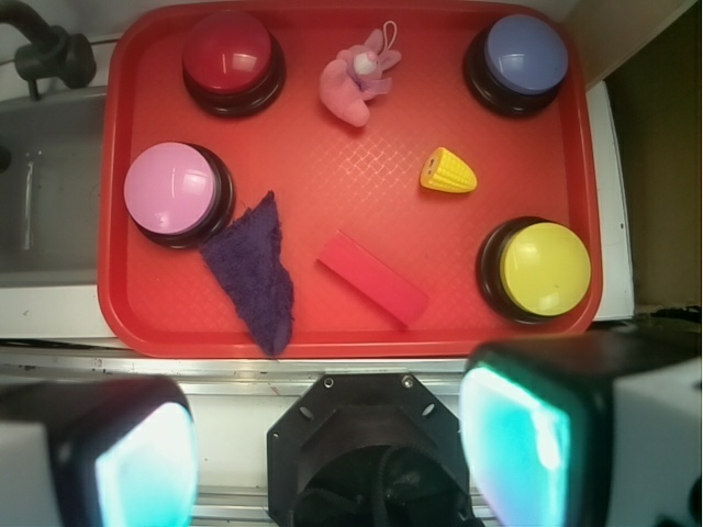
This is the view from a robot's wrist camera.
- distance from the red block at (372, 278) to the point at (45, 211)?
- approximately 28.8 centimetres
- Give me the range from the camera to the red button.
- approximately 27.1 centimetres
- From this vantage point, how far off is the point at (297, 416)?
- approximately 27.7 centimetres
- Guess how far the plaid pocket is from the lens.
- I can't spot any plaid pocket.
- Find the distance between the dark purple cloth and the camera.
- approximately 28.6 centimetres
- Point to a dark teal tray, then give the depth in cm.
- I can't find the dark teal tray in this picture.
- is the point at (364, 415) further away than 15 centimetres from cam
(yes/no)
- yes
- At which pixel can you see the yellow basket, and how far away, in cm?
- No yellow basket in view, so I can't say.
